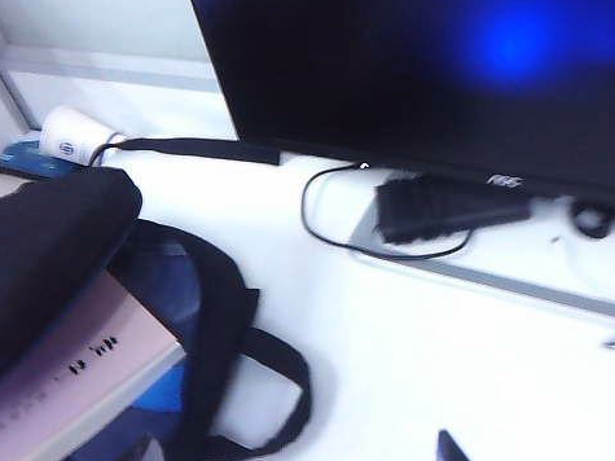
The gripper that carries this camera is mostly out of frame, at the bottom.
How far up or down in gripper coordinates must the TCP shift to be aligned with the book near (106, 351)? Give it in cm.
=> 26.3 cm down
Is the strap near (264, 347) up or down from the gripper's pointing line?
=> down
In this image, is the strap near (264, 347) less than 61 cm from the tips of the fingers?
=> yes
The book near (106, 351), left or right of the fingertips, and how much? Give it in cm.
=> 19.9 cm left
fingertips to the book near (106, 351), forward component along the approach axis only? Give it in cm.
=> about 28.2 cm
